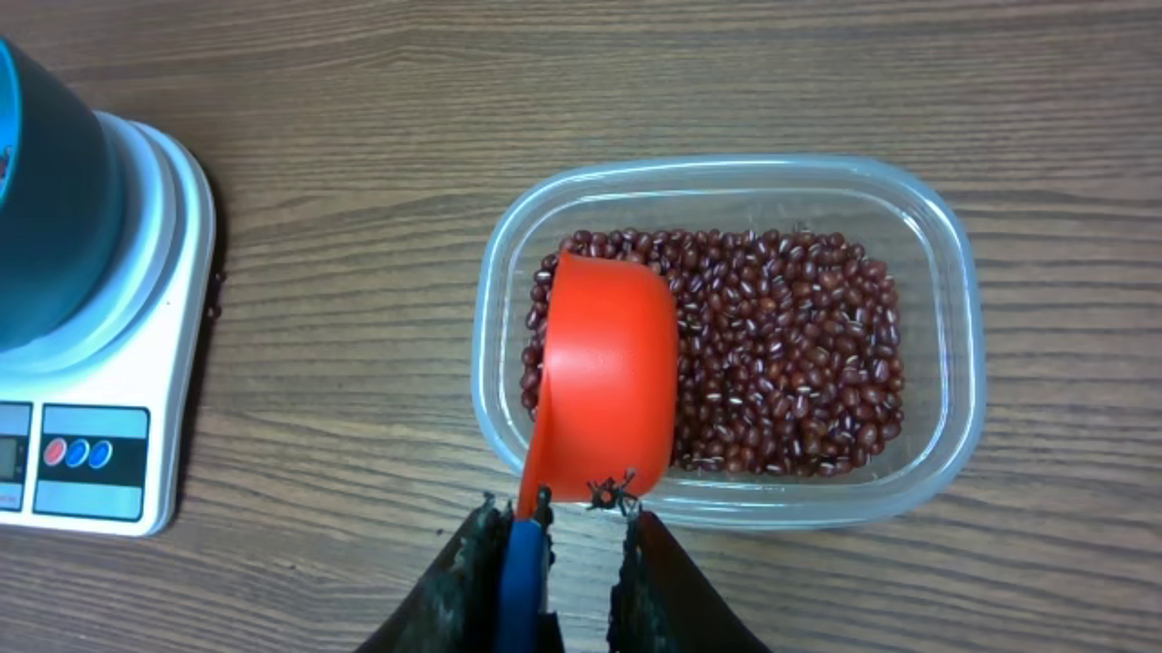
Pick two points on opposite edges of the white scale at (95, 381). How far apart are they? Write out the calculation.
Actual span ≈ 21.1 cm
Edge pixels: (71, 530), (135, 123)
Apparent span = √((135 - 71)² + (530 - 123)²) = 412 px
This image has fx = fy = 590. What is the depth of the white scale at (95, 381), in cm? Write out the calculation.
Distance from the camera = focal length · actual span / apparent span = 590 · 21.1 / 412 = 30.2 cm
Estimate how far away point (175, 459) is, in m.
0.294
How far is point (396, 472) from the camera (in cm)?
27.6
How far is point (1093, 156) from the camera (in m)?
0.242
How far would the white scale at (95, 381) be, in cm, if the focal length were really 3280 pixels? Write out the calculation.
Distance from the camera = focal length · actual span / apparent span = 3280 · 21.1 / 412 = 168.0 cm
